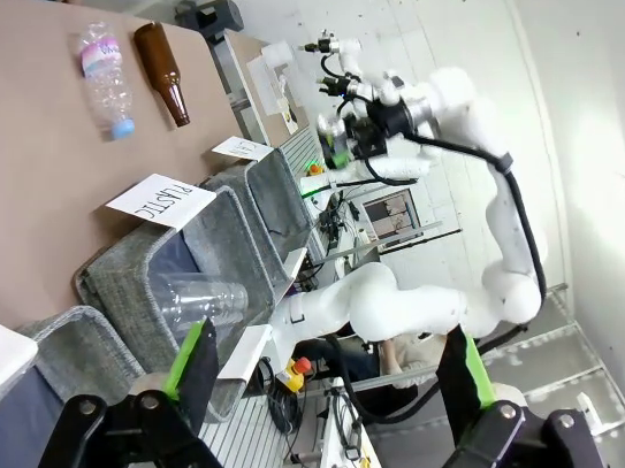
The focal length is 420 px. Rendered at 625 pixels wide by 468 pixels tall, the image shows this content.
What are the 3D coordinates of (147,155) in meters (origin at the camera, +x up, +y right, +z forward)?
(0.121, -0.253, 0.602)

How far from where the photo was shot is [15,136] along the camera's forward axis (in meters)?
0.36

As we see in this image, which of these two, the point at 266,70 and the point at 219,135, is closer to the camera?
the point at 219,135

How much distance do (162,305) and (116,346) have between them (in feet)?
0.68

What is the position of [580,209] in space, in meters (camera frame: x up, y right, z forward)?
(0.178, 1.997, 2.661)

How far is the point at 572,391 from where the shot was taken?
2.58 metres

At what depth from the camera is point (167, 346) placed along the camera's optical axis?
39.1 centimetres

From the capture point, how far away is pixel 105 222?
0.47 meters

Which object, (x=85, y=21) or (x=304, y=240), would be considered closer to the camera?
(x=85, y=21)

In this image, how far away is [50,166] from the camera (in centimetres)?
40.0

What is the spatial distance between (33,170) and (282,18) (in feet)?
8.81

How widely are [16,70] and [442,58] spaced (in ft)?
9.23

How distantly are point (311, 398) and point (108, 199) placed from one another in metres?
1.03

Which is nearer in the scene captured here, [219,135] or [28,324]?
[28,324]

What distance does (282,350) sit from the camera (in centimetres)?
98.4

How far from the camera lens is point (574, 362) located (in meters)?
2.80

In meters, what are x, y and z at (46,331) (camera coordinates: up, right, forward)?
(-0.073, -0.196, 0.259)

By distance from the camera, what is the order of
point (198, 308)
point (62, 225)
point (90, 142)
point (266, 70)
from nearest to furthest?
point (62, 225)
point (90, 142)
point (198, 308)
point (266, 70)

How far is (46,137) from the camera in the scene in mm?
402

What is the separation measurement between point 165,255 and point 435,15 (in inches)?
107.05

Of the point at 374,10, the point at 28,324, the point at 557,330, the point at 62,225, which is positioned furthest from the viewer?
the point at 557,330

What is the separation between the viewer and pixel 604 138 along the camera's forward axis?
2080mm

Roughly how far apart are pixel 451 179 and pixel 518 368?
165.4 centimetres
